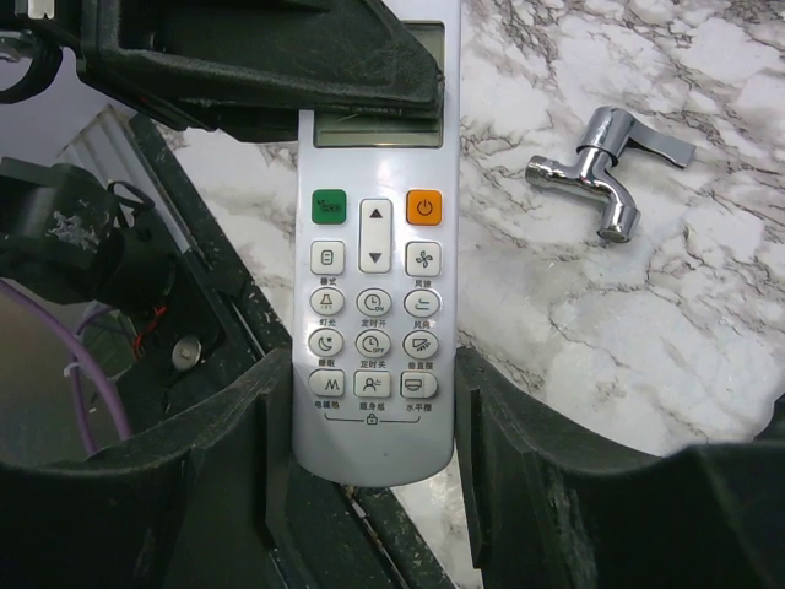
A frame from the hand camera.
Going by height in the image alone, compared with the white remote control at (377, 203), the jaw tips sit lower.
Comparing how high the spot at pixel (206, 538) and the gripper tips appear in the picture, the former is lower.
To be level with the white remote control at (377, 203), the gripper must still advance 2.5 cm.
